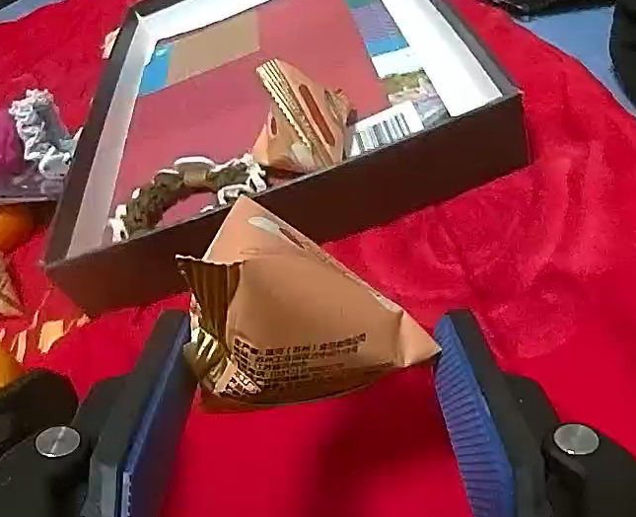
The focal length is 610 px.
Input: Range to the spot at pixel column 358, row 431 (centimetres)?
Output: 18.7 cm
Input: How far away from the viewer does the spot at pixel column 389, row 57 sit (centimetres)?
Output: 31.9 cm
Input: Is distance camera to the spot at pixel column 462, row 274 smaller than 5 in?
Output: No
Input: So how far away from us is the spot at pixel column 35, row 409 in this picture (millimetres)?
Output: 141 mm
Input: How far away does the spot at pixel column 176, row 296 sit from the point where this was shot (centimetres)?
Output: 25.8 cm
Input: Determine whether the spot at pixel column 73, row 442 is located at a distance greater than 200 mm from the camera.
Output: No
